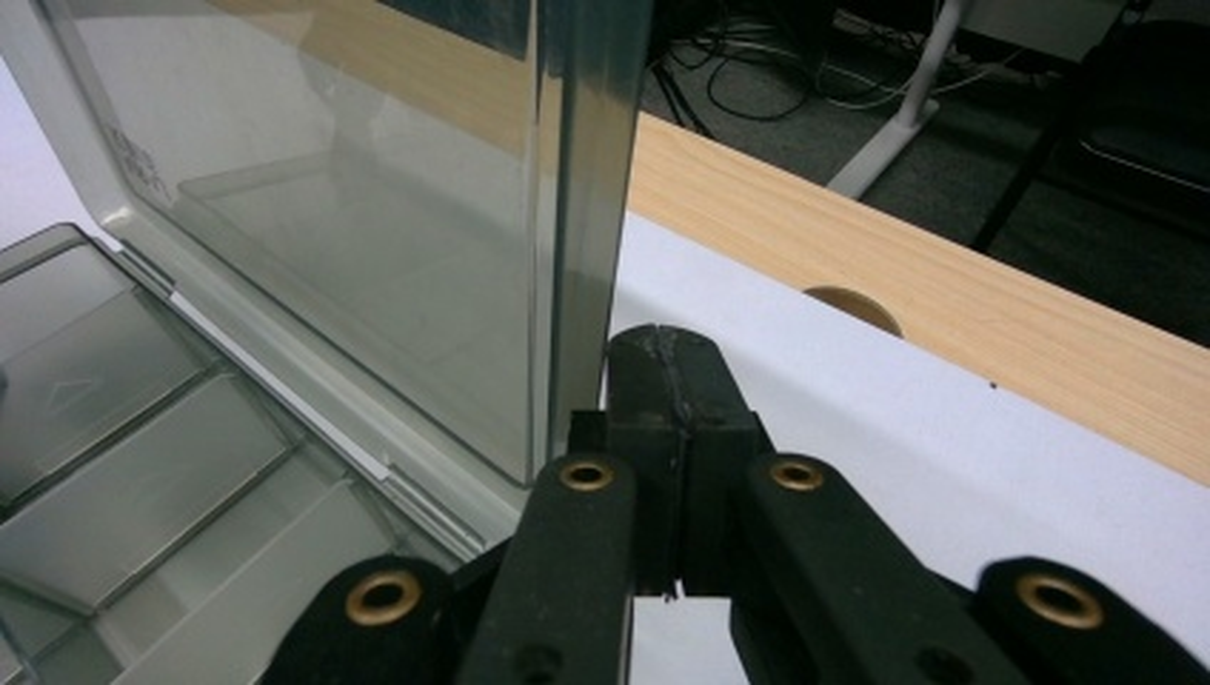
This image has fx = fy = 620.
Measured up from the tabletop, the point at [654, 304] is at 0 mm.
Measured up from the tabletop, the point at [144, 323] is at 32 mm.
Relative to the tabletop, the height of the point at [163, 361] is 16 mm.
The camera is 170 mm above the tabletop.
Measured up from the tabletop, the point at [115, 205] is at 37 mm.
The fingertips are 79 mm off the tabletop.
